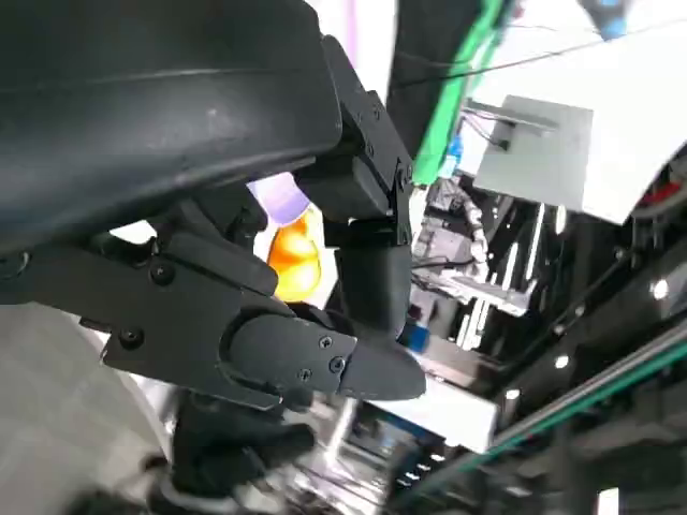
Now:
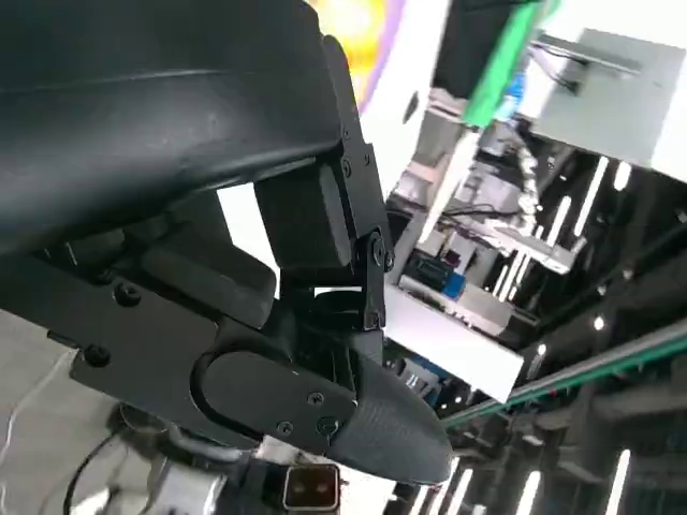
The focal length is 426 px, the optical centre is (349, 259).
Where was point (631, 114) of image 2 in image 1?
[557, 165]
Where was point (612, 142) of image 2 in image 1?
[546, 189]
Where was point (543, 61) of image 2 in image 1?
[476, 124]
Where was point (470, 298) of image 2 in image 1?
[436, 351]
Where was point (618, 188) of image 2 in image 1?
[558, 232]
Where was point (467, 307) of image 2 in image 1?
[434, 360]
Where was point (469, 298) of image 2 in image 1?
[435, 351]
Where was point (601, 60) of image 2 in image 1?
[524, 121]
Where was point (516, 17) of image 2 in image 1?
[447, 89]
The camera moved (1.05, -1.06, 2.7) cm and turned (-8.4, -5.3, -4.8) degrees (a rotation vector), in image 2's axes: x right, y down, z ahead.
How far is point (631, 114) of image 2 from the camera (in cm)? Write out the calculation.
In image 1: (557, 165)
Lens distortion: small
With the camera's turn undone = (557, 165) rotated by (8.4, 5.3, 4.8) degrees = (630, 111)
Disparity in y = 111 - 114 = -3 px, too small to triangulate
Depth ~ 127.8 cm
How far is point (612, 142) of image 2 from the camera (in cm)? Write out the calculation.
In image 1: (546, 189)
Lens distortion: small
With the camera's turn undone = (546, 189) rotated by (8.4, 5.3, 4.8) degrees = (612, 138)
Disparity in y = 138 - 142 = -4 px, too small to triangulate
Depth ~ 126.3 cm
